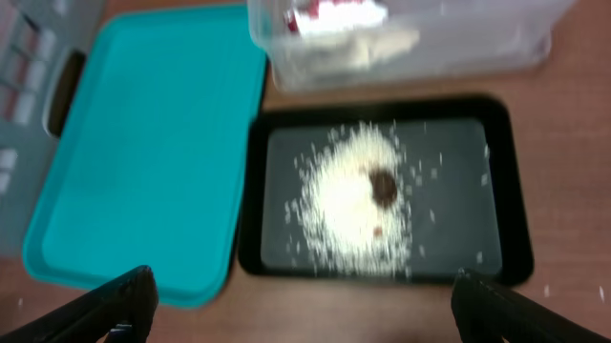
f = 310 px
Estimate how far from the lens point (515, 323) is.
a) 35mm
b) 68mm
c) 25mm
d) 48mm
b
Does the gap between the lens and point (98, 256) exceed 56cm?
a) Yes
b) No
b
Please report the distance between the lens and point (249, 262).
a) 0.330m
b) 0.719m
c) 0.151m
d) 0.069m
a
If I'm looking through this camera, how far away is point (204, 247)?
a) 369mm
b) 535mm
a
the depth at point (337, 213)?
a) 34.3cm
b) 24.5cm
a
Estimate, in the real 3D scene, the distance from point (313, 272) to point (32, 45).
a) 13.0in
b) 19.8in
b
